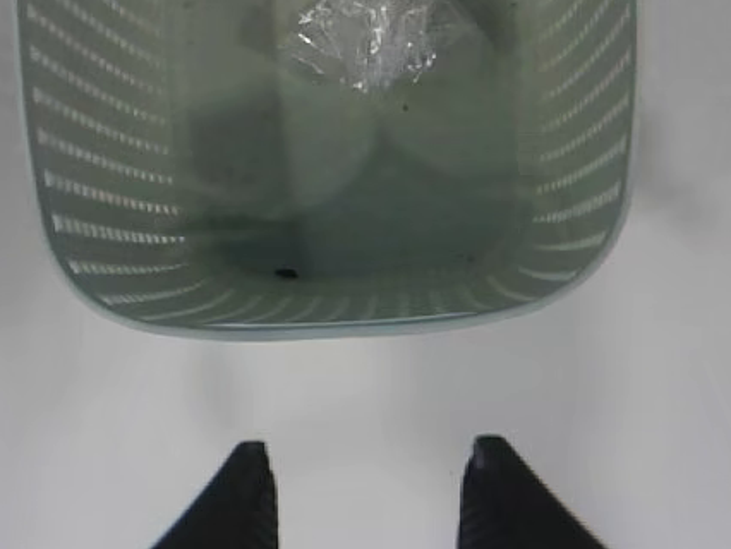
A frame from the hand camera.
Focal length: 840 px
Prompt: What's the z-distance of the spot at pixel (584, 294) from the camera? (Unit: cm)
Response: The camera is 28.9 centimeters from the spot at pixel (584, 294).

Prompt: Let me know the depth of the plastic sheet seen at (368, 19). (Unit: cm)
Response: Approximately 26.5 centimeters.

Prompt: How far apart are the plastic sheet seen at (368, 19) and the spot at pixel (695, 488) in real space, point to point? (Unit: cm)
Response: Best guess: 18.7 centimeters.

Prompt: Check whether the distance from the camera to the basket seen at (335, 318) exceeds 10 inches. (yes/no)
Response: No.

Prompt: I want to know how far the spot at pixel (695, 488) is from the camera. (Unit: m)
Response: I'd say 0.280 meters.

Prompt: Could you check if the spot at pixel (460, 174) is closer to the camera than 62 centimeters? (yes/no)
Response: Yes.

